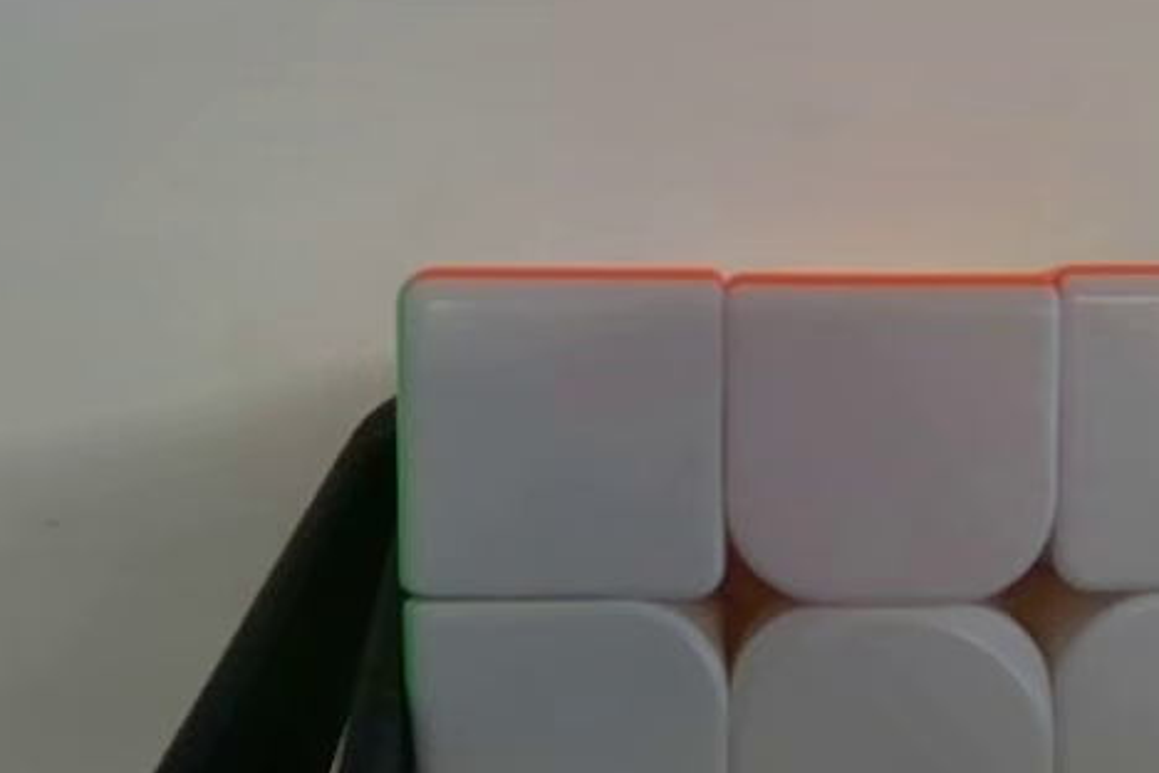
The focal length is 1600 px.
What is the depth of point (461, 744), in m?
0.102
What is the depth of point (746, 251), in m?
0.157
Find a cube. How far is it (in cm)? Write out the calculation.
Pixel: (887, 739)
Endpoints: (731, 764), (1051, 764)
Size in pixels = 1051 − 731 = 320 px
Real size ≈ 2.0 cm
Distance = focal length × real size / size in pixels = 1600 × 2.0 / 320 = 10.0 cm
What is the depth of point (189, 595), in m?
0.156
